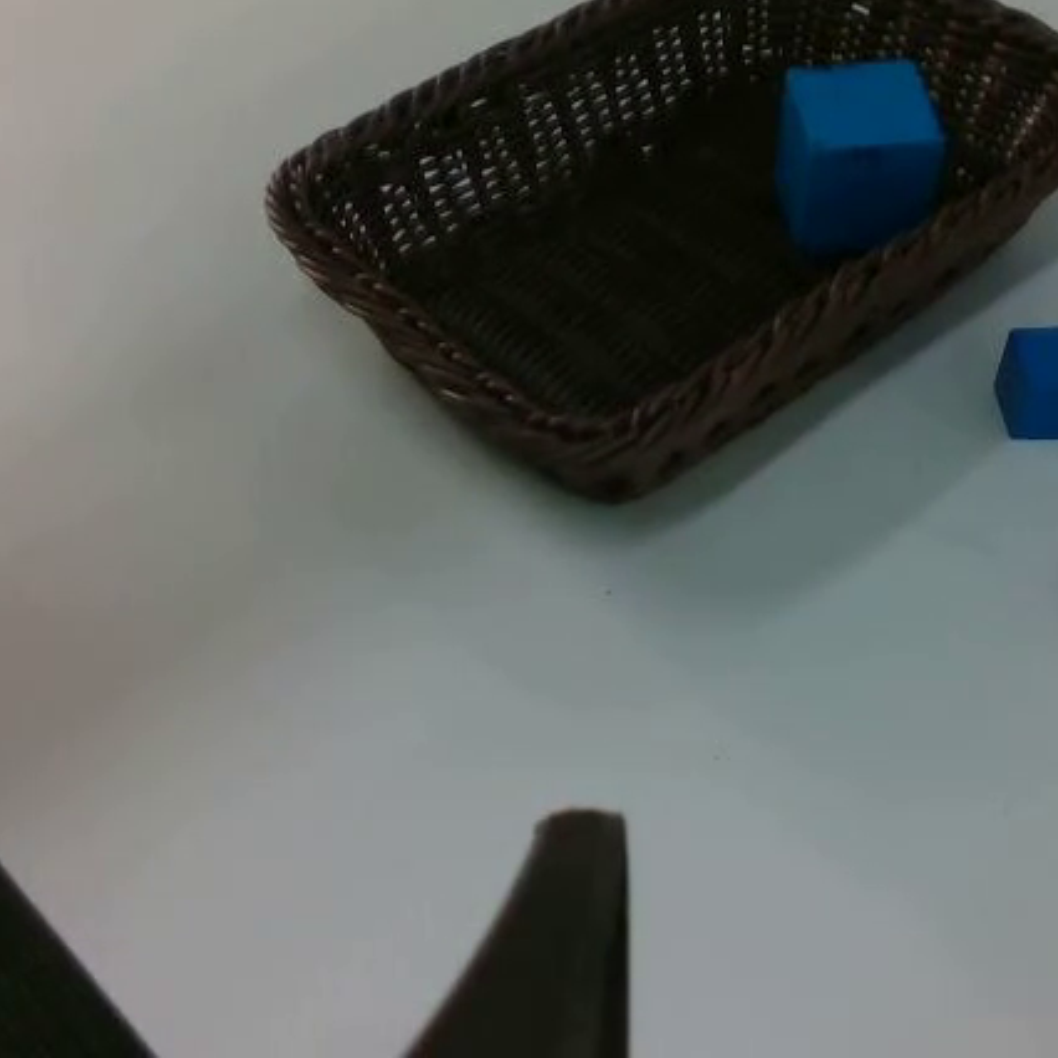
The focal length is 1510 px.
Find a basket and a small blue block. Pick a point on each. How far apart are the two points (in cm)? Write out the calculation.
Basket: at (547, 224), depth ≈ 60.6 cm
Small blue block: at (1054, 386), depth ≈ 52.2 cm
Gap across the image ≈ 19.1 cm
Depth gap = 60.6 − 52.2 = 8.4 cm
Distance = √(gap across the image² + depth gap²) = √(19.1² + 8.4²) = 20.9 cm
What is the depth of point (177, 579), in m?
0.504
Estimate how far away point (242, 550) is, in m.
0.512
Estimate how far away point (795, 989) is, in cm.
40.6
